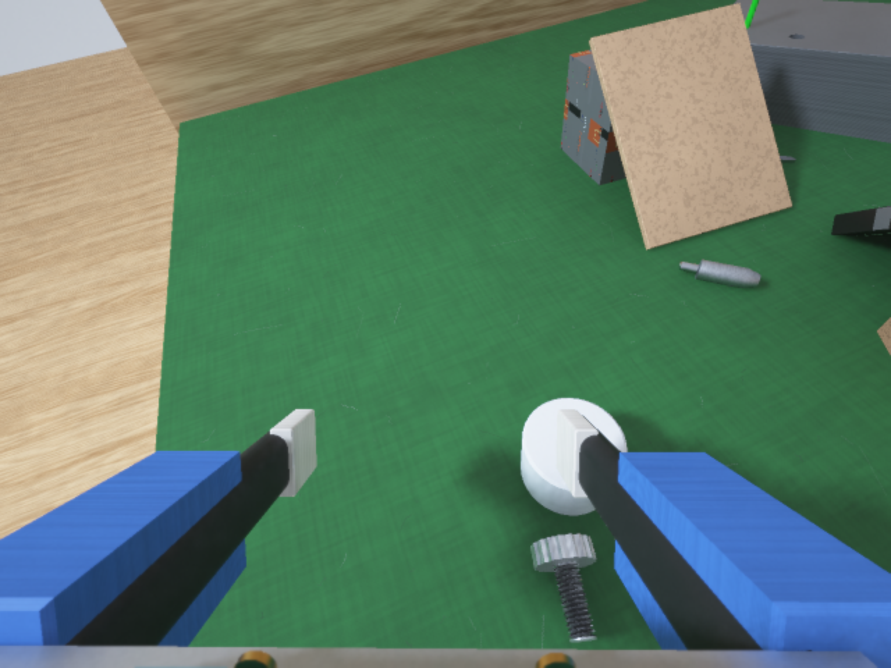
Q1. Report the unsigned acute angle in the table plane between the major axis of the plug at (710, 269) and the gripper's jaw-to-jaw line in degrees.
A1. 26

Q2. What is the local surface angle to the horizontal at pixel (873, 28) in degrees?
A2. 0

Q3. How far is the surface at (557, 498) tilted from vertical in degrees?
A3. 0

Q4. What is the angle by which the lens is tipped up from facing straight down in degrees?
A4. 40

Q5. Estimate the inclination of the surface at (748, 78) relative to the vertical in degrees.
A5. 48

